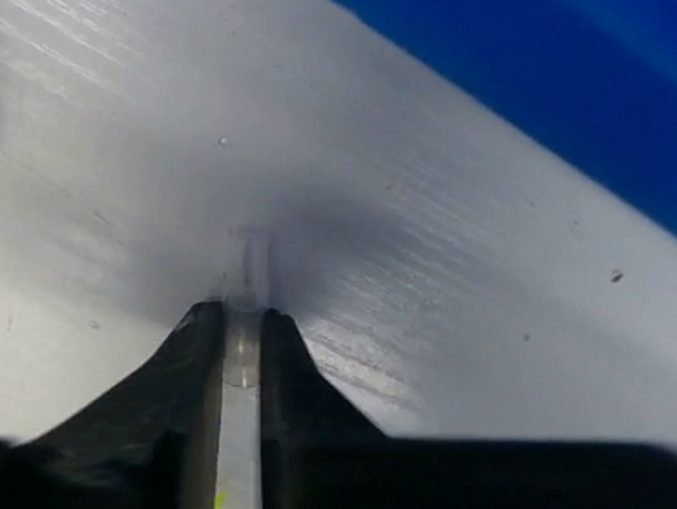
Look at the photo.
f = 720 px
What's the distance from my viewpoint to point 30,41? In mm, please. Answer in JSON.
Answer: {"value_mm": 124}
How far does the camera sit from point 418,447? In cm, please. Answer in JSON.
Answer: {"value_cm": 3.5}
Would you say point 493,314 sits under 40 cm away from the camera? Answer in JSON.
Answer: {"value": true}
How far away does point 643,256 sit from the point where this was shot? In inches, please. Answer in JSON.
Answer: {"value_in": 6.2}
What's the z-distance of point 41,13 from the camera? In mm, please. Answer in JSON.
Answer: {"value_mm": 123}
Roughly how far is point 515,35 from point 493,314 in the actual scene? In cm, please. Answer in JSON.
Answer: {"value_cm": 6.1}
